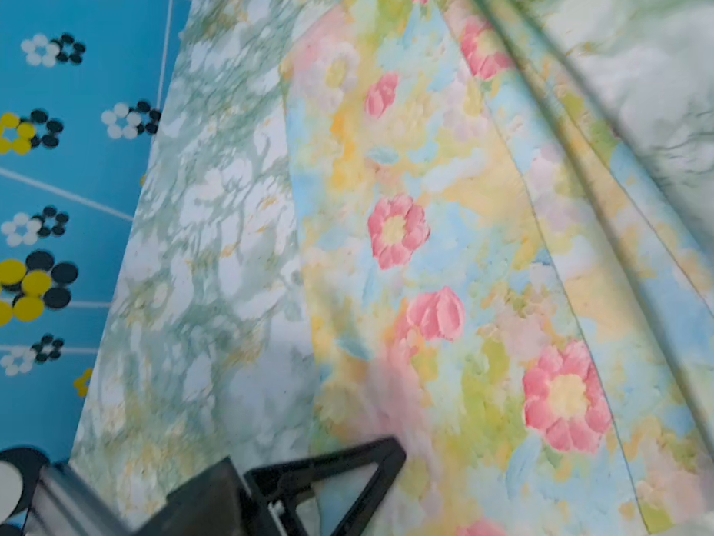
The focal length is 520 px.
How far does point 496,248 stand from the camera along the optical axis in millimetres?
266

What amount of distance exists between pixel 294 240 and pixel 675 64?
1.001 ft

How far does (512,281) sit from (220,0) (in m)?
0.578

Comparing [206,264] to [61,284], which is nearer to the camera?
[206,264]

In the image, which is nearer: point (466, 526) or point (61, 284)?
point (466, 526)

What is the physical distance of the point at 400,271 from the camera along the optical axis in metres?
0.324

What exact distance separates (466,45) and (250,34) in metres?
0.354

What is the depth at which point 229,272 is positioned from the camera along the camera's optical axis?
0.508 metres

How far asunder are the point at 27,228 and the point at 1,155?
0.282ft

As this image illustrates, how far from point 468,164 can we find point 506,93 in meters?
0.044

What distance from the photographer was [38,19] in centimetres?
72.6

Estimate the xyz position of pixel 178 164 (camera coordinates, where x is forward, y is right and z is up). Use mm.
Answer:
(654, -200, 118)

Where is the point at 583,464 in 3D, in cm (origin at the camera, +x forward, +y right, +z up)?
(21.3, 9.7, -7.8)

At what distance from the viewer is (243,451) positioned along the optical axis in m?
0.438

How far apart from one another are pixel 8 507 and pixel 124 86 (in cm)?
50.5

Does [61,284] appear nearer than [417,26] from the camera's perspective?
No

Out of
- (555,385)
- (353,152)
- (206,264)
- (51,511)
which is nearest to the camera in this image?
(555,385)

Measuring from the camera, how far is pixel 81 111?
0.762 meters

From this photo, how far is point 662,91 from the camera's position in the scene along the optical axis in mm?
220

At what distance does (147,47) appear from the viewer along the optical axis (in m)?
0.799

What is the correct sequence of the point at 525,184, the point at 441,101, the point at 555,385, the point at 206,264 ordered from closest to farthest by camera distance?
the point at 555,385 → the point at 525,184 → the point at 441,101 → the point at 206,264

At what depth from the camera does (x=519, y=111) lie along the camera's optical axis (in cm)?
26.0

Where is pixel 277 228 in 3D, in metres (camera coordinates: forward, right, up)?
(0.460, -0.062, 0.033)
